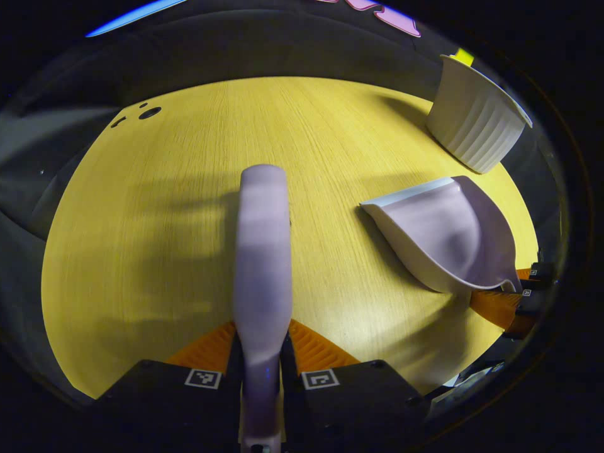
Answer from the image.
(1) What margin of depth does pixel (388,201) have over pixel (360,317)? Roughly is fine. Tell me briefly.
Solution: Something like 5 cm.
(2) Estimate depth: pixel (392,263). Roughly is fine. Tell me briefly.
Solution: The camera is 18 cm from pixel (392,263).
(3) Depth of pixel (238,107) from the viewer? Roughly is fine. Tell me briefly.
Solution: I'd say 27 cm.
(4) how much further back is pixel (345,224) compared to pixel (201,236)
Roughly is fine. Tell me briefly.
Solution: Pixel (345,224) is farther by 3 cm.
(5) How far apart are pixel (392,263) and pixel (345,224) in real space, point to point? Roughly is fine. Tell me briefly.
Solution: Just about 7 cm.
(6) How much distance separates the camera from pixel (398,347)? Roughly is fine. Tell me briefly.
Solution: It's 14 cm away.
(7) Let me check the distance from pixel (388,201) to pixel (201,236). Roughly is fine. Tell me briefly.
Solution: About 20 cm, straight-line.
